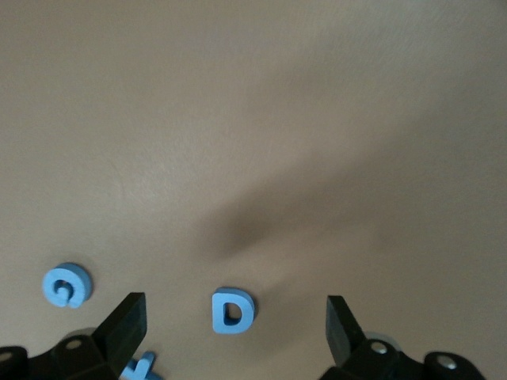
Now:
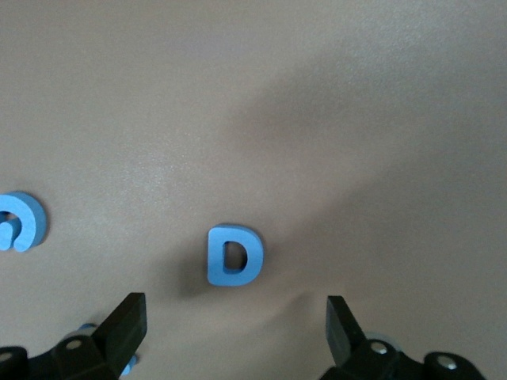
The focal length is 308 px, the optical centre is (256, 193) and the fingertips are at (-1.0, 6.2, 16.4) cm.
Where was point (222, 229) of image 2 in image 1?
[222, 294]
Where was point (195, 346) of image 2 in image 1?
[206, 373]
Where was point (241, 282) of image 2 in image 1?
[238, 332]
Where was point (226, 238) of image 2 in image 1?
[226, 300]
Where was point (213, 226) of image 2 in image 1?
[216, 289]
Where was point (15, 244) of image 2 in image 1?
[70, 302]
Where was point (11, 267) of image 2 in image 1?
[68, 320]
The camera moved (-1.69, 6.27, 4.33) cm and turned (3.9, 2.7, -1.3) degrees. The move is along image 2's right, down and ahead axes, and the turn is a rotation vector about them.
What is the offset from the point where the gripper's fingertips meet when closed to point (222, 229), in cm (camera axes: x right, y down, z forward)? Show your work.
Match in image 1: (222, 294)
Lens distortion: small
Corrected for the turn = (222, 294) rotated by (-3.9, -2.7, 1.3) degrees = (204, 318)
Shift in y = 318 - 229 = 89 px
Pixels from centre = 318 - 193 = 125 px
Depth = (focal length * move down - pixels from centre * move ahead) / shift = (308 * 6.27 - 125 * 4.33) / 89 = (1931.16 - 541.25) / 89 = 1389.91 / 89 = 15.6 cm
Right of the camera = (x - centre x) * depth / focal length = (222 - 256) * 15.6 / 308 = -1.7 cm
Down from the camera = (y - centre y) * depth / focal length = (229 - 193) * 15.6 / 308 = 1.8 cm
Offset = (right, down, depth) - fingertips = (-1.7, 1.8, 15.6) - (-1.0, 6.2, 16.4) = (-0.7, -4.4, -0.8) cm
Between the fingers? no
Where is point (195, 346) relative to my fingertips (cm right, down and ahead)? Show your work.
Match in image 1: (206, 373)
Lens distortion: small
Corrected for the turn = (206, 373) rotated by (-3.9, -2.7, 1.3) degrees = (184, 403)
Shift in y = 403 - 346 = 57 px
Pixels from centre = 403 - 193 = 210 px
Depth = (focal length * move down - pixels from centre * move ahead) / shift = (308 * 6.27 - 210 * 4.33) / 57 = (1931.16 - 909.3) / 57 = 1021.86 / 57 = 17.9 cm
Right of the camera = (x - centre x) * depth / focal length = (195 - 256) * 17.9 / 308 = -3.5 cm
Down from the camera = (y - centre y) * depth / focal length = (346 - 193) * 17.9 / 308 = 8.9 cm
Offset = (right, down, depth) - fingertips = (-3.5, 8.9, 17.9) - (-1.0, 6.2, 16.4) = (-2.5, 2.7, 1.5) cm
Between the fingers? no
